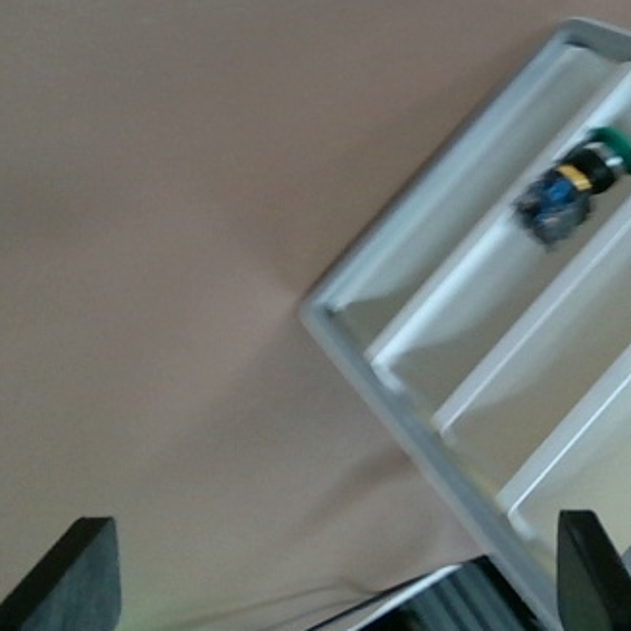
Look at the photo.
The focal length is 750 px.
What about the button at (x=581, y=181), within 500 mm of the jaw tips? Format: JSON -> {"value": true}
